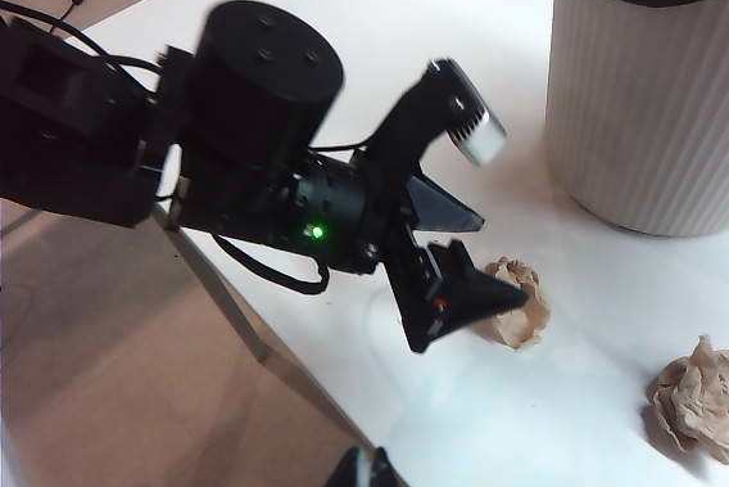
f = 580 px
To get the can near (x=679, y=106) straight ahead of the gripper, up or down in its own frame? Down
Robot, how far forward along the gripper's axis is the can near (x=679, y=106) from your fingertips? Approximately 272 millimetres
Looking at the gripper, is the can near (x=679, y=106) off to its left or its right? Right
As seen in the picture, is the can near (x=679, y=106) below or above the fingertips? Above
